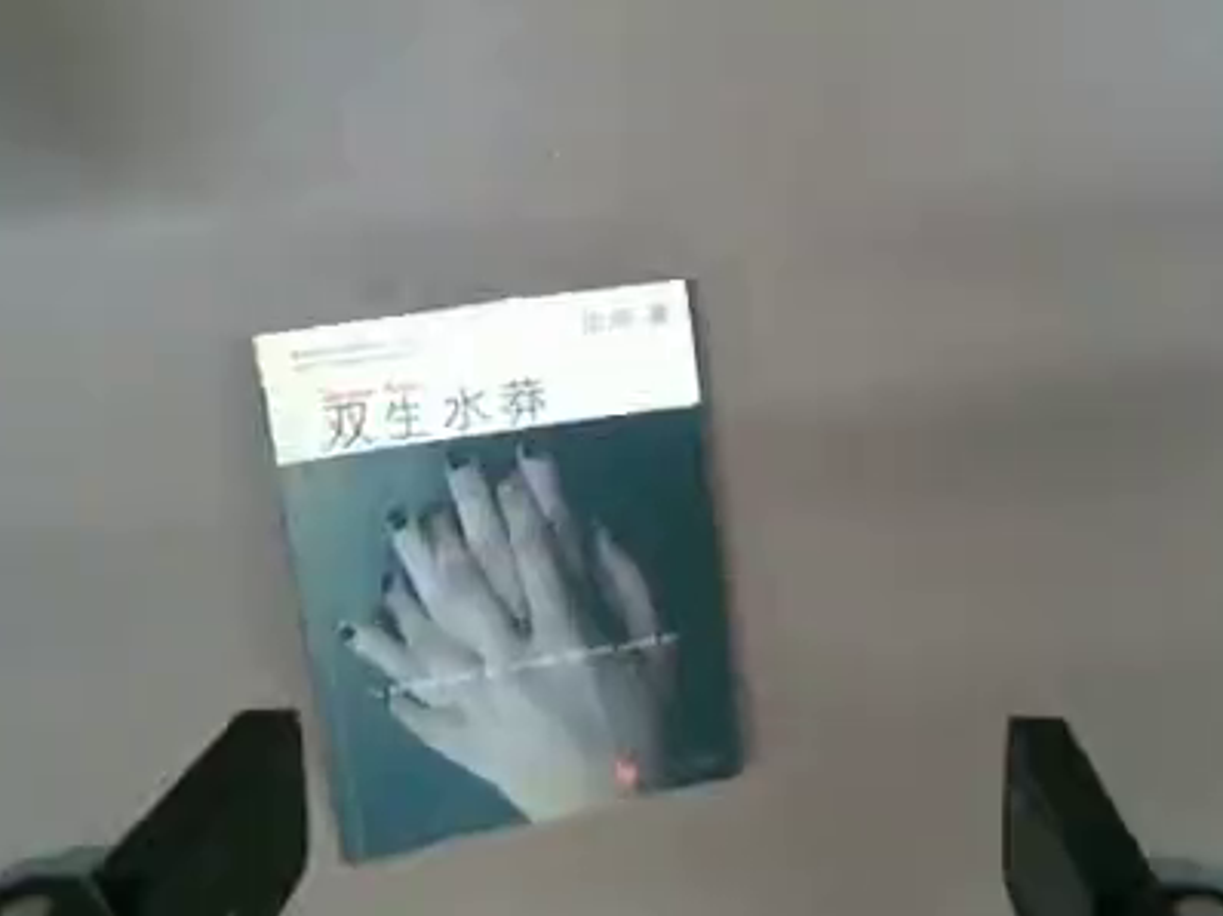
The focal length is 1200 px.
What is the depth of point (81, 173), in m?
0.46
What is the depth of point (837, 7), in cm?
46.2
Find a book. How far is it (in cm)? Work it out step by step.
Pixel: (490, 465)
Edge pixels: (470, 305), (545, 819)
Size in pixels = √((545 - 470)² + (819 - 305)²) = 519 px
Real size ≈ 21.0 cm
Depth = focal length × real size / size in pixels = 1200 × 21.0 / 519 = 48.6 cm
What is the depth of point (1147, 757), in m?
0.52
